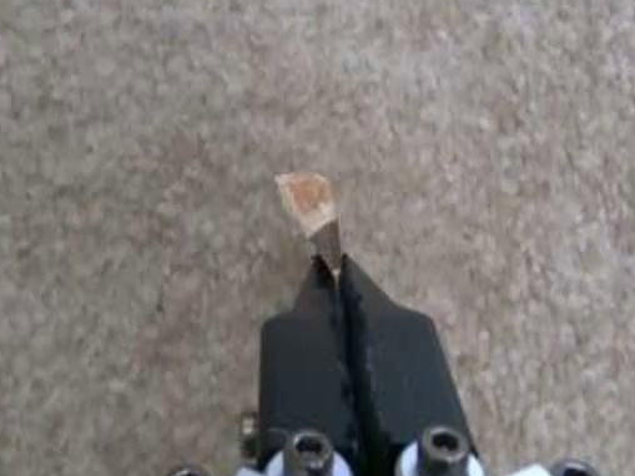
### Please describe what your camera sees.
Two dark gripper jaws reach in from the bottom of the view, with metal bolts near the lower edge. At their tips is a small tan and brown piece with a darker lower part. Behind everything is a speckled beige-brown surface that looks like carpet.

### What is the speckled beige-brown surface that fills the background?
It looks like a carpet.

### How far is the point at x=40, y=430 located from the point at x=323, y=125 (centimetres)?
8 cm

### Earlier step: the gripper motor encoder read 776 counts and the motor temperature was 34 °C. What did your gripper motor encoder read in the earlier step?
776 counts

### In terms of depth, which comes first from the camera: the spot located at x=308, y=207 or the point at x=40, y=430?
the point at x=40, y=430

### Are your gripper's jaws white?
No, they're black.

